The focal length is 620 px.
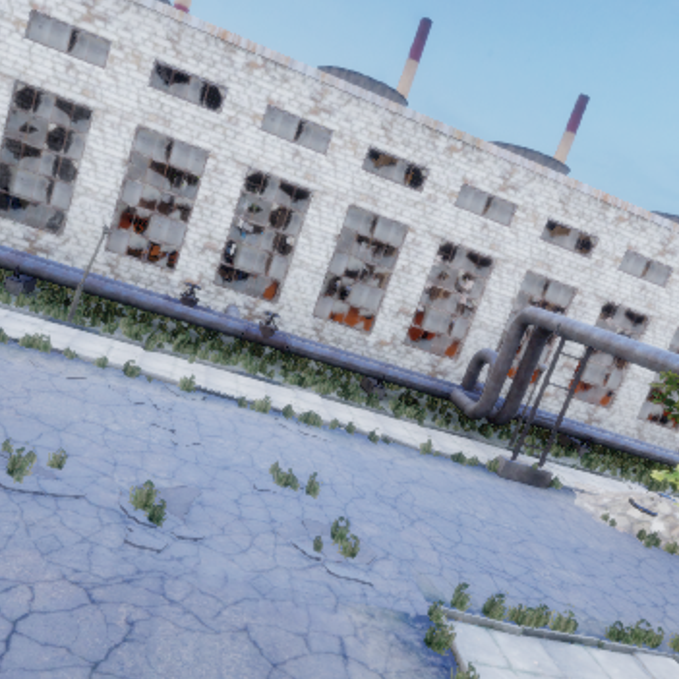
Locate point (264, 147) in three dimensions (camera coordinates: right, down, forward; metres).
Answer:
(-3.07, -7.80, 25.75)

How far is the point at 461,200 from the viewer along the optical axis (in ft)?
148

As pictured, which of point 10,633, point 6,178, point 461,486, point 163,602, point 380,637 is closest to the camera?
point 10,633

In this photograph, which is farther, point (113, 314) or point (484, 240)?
point (484, 240)

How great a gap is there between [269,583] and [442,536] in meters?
5.17

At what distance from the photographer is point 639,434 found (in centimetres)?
3224

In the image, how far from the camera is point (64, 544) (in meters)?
8.65

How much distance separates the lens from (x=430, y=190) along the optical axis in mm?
27417

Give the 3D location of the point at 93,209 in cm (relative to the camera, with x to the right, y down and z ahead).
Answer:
(-979, -513, 2505)

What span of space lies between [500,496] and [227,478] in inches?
340

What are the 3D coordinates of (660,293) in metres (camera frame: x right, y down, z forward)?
(15.93, -2.25, 30.65)

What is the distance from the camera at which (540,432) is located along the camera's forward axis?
27.5m

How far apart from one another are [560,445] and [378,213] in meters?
12.6

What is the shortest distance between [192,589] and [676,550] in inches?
583

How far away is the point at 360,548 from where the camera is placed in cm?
1140

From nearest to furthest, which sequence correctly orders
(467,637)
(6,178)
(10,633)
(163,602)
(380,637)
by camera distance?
(10,633), (163,602), (380,637), (467,637), (6,178)

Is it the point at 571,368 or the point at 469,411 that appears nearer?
the point at 469,411

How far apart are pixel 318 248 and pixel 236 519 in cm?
1756

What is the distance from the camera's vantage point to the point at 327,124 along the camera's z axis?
26.0 metres

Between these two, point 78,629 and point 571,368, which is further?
point 571,368

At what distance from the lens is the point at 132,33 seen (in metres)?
24.0

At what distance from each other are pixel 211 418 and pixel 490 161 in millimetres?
18378

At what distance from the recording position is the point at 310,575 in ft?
32.8
